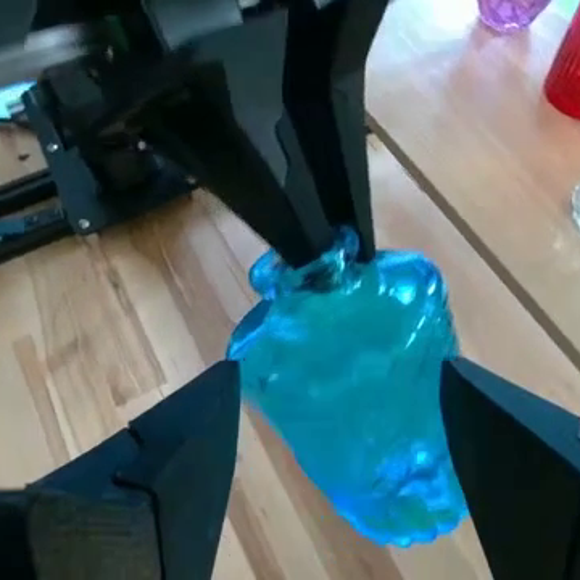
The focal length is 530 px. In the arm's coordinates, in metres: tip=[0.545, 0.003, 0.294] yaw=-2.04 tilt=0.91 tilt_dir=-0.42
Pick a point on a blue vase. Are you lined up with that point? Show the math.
Blue vase: pixel (340, 345)
Going straight down, the gripper lands at: (340, 420)
Offset right in the picture ≈ 0.001 m
Offset up in the picture ≈ 0.017 m
Picture right, in the arm's axes = (cos(yaw), sin(yaw)) = (cos(-2.04), sin(-2.04)) = (-0.452, -0.892)
Picture up, in the arm's axes = (-sin(yaw), cos(yaw)) = (0.892, -0.452)
Move = offset right × picture right + offset up × picture up = 0.001 × (-0.452, -0.892) + 0.017 × (0.892, -0.452) = (0.015, -0.009) m
New position = tip + move = (0.545, 0.003) + (0.015, -0.009) = (0.560, -0.006) m
Length of the move = √(0.015² + (-0.009)²) = 0.017 m
Lined up (within 0.02 m)? 0.017 < 0.02, so yes
